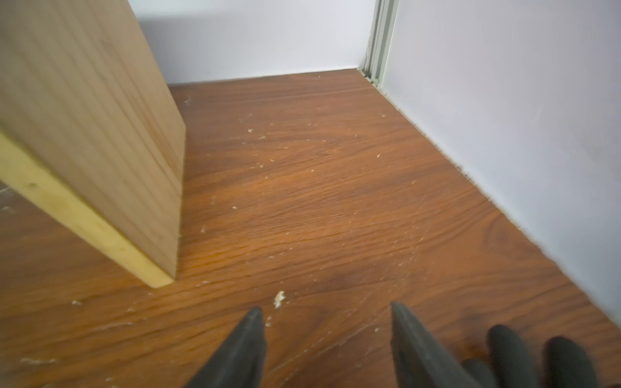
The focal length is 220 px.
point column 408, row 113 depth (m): 0.44
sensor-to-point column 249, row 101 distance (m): 0.37
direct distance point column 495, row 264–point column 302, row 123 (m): 0.28
